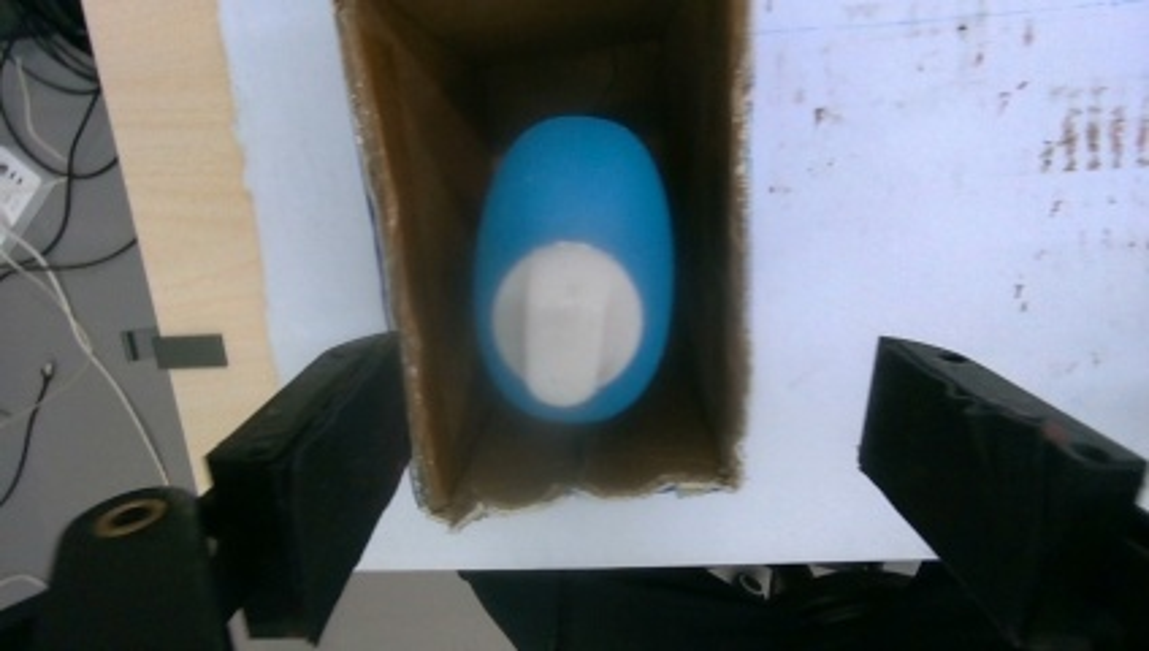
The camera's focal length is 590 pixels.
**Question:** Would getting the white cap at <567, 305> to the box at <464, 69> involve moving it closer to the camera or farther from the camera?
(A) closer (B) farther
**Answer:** (B)

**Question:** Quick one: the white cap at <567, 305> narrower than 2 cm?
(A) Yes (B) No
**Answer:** (B)

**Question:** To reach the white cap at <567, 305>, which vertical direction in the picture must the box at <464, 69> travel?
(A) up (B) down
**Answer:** (B)

